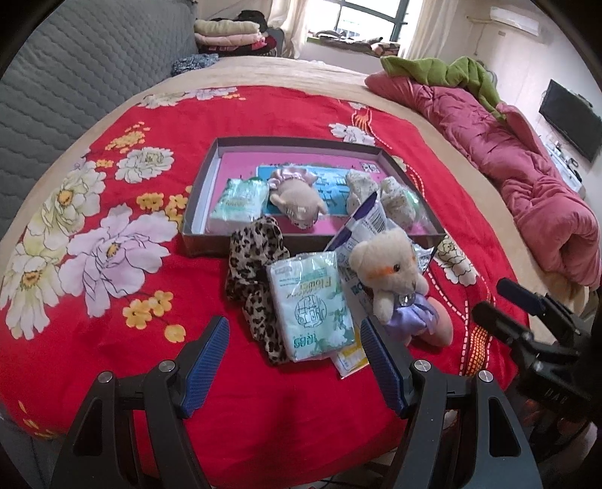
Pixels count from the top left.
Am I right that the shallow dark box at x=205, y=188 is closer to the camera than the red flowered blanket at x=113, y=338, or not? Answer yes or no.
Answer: no
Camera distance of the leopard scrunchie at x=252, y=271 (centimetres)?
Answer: 19.0 centimetres
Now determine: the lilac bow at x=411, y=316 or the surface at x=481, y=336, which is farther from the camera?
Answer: the surface at x=481, y=336
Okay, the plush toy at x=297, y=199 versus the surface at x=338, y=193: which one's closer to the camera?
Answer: the plush toy at x=297, y=199
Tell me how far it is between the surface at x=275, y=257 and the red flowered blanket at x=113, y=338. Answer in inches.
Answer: 6.7 inches
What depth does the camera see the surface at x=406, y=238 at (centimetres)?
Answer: 17.5 centimetres
